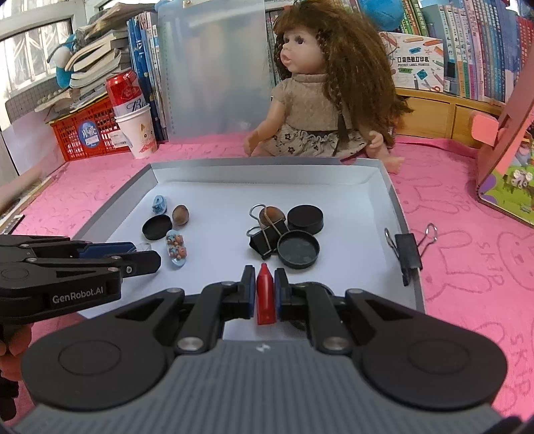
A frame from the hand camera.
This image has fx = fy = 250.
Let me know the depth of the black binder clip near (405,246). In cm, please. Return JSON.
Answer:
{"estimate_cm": 14.9}
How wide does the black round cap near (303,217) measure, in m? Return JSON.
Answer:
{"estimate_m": 0.034}
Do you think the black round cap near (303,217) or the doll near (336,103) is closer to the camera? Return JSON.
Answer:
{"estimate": "black round cap"}
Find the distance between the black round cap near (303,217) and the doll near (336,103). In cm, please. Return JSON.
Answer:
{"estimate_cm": 16.7}
